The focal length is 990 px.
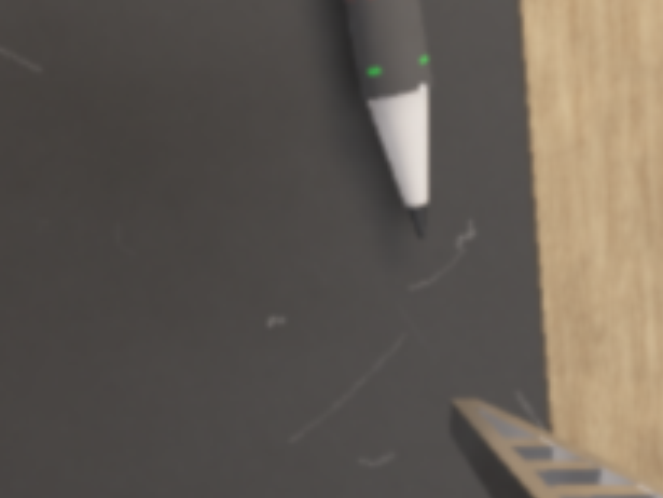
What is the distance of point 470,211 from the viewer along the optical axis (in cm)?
18.6

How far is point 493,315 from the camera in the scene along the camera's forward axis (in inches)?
7.52

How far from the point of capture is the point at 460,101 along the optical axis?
0.18 metres

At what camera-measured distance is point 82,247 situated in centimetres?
17.5

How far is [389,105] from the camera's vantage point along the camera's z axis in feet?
0.55

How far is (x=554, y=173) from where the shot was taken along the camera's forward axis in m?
0.89

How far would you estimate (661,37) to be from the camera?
0.88 meters

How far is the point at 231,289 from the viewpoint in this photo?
7.13 inches

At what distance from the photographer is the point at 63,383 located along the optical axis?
179 millimetres
